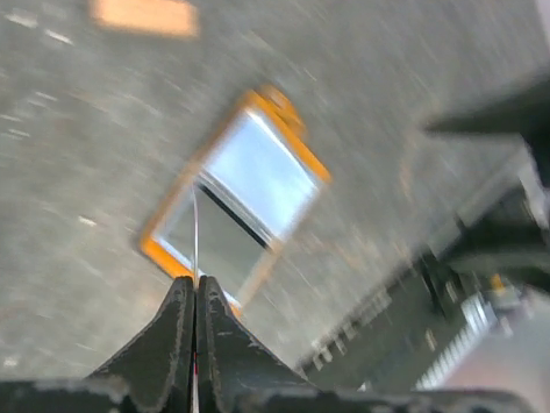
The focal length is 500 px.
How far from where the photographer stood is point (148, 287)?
0.367 metres

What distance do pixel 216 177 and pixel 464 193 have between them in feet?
1.084

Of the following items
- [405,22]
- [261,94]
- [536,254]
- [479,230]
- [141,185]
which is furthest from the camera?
[479,230]

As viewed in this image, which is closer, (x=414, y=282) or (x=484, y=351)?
(x=414, y=282)

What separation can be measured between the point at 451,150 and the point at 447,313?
0.583 ft

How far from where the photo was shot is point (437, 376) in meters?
0.565

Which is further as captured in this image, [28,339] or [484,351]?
[484,351]

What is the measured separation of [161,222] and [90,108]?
3.83 inches

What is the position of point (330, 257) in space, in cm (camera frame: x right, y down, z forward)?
(4.9, 4.8, 47.8)

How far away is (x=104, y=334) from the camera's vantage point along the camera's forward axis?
346 mm

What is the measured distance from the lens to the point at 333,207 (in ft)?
1.574

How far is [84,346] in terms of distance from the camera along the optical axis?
337 millimetres

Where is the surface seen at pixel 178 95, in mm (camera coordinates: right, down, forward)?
(-75, -85, 384)

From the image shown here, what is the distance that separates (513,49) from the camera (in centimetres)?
66.1

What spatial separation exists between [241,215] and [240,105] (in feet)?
0.302

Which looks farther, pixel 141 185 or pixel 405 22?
pixel 405 22

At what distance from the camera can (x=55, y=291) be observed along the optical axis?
0.326m

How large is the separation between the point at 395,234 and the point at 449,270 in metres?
0.086

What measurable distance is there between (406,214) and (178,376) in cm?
49.0

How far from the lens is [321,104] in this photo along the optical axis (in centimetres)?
47.3

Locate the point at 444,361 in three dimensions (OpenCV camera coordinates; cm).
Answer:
(18.1, 16.9, 57.2)

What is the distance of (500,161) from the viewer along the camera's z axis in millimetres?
642

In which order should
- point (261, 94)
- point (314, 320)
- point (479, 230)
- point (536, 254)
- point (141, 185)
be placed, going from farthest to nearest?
point (479, 230)
point (314, 320)
point (261, 94)
point (141, 185)
point (536, 254)
